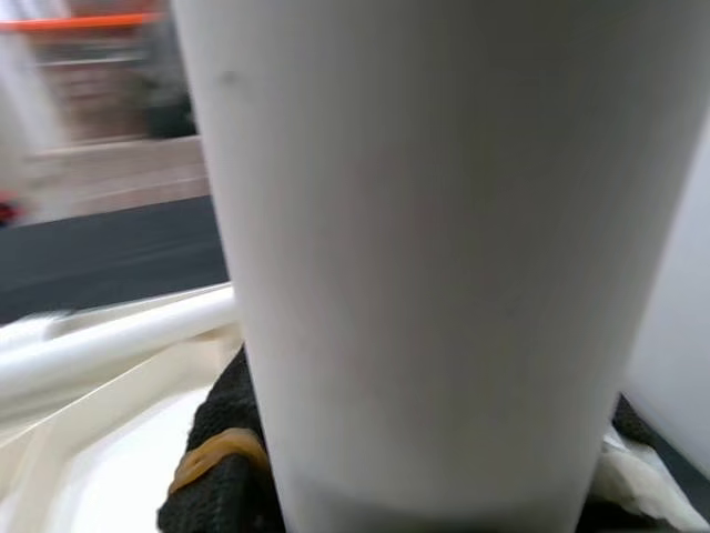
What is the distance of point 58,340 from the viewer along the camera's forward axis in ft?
0.989

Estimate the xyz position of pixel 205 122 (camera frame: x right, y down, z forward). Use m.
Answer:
(-0.017, -0.016, 0.049)

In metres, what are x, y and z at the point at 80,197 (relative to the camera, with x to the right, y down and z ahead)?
(-0.599, -0.146, 0.932)

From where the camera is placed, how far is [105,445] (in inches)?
10.52

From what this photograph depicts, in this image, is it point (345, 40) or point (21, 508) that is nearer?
point (345, 40)

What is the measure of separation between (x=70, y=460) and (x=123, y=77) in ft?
2.805

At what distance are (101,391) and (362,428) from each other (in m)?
0.295

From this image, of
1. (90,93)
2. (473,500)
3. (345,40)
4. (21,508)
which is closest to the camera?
(345,40)

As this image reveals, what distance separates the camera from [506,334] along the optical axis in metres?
0.047

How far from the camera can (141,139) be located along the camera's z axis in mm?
920

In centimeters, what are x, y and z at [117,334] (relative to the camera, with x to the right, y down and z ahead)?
(-16.8, 4.8, 30.2)

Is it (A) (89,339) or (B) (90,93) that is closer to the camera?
(A) (89,339)

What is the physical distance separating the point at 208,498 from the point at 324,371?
29 millimetres

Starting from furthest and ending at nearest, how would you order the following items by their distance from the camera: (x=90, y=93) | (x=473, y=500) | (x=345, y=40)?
1. (x=90, y=93)
2. (x=473, y=500)
3. (x=345, y=40)

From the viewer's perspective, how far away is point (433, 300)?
0.045m

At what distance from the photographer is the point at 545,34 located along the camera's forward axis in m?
0.035

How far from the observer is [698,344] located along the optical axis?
10.69 inches

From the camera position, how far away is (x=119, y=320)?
12.29 inches

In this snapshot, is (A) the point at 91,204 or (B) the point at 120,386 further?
(A) the point at 91,204

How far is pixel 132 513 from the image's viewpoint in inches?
9.18

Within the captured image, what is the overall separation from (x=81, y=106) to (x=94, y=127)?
46 mm

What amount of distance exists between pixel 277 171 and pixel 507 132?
2.2 cm

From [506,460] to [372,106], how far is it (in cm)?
4.6
